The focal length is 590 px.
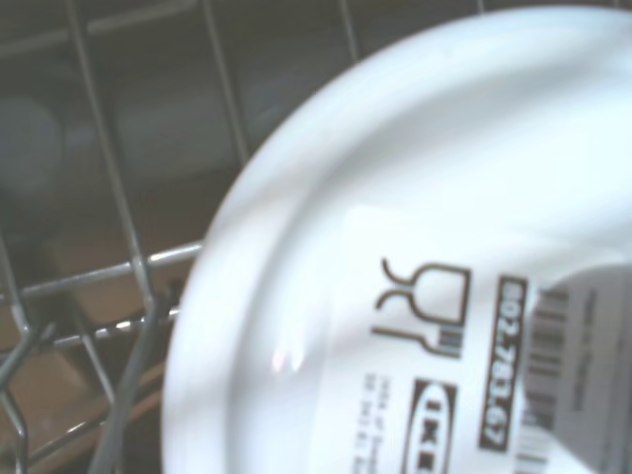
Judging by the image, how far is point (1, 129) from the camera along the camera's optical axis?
0.510ft

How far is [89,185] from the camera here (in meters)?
0.161

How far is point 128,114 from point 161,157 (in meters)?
0.014

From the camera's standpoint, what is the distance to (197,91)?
158mm

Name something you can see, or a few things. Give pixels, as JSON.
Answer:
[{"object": "white mug", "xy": [425, 248]}]

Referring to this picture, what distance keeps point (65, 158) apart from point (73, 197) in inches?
0.42

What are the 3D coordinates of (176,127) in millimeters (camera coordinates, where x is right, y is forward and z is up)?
(-40, 159, 30)

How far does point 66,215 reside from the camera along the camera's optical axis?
0.531ft

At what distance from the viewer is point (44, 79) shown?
154 mm

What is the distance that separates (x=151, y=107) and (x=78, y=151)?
0.023 meters

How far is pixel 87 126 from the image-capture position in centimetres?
15.7

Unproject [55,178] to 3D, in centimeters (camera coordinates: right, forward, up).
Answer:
(-7.2, 16.0, 1.7)

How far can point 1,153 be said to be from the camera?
156 mm

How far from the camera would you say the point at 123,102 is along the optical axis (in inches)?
6.16
